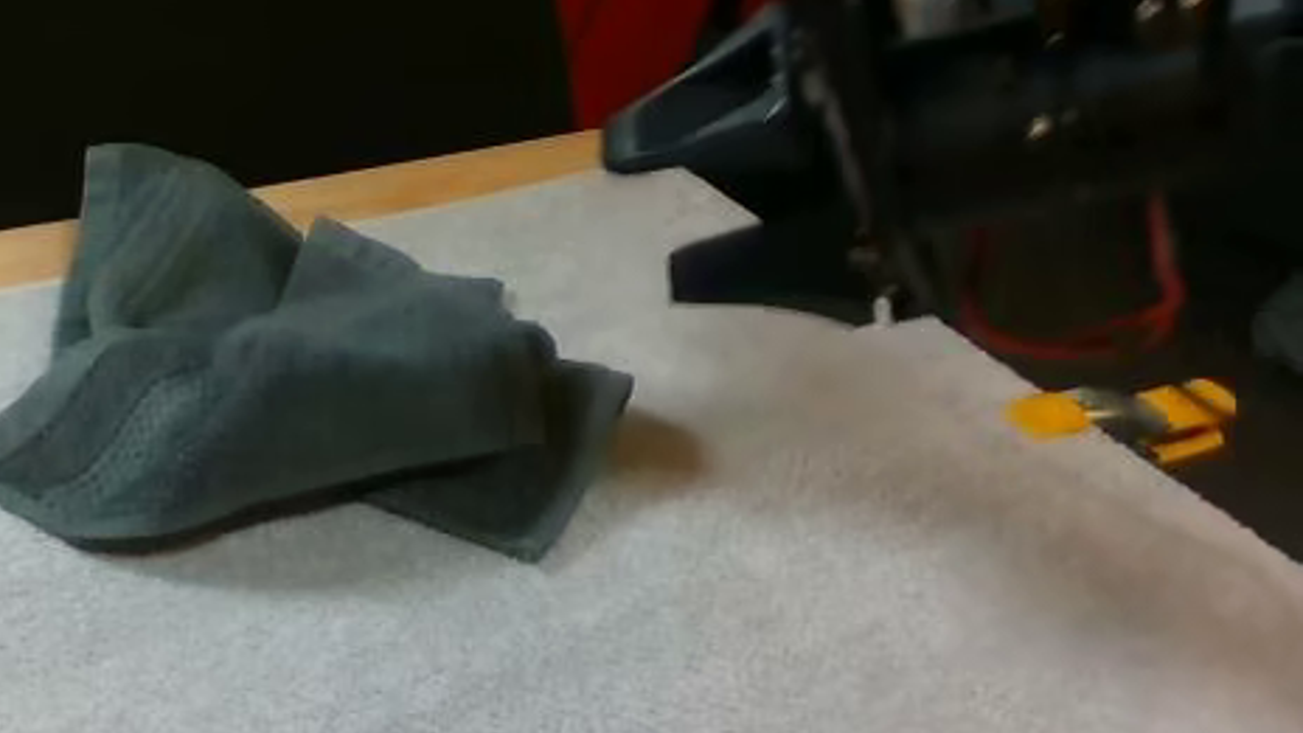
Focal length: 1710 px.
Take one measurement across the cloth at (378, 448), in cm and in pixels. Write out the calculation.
Real size ≈ 24.5 cm
Endpoints: (58, 320), (566, 524)
Size in the image = √((566 - 58)² + (524 - 320)²) = 547 px
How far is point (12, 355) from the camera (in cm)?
74.2
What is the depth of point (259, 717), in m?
0.581
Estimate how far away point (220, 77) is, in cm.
108.7
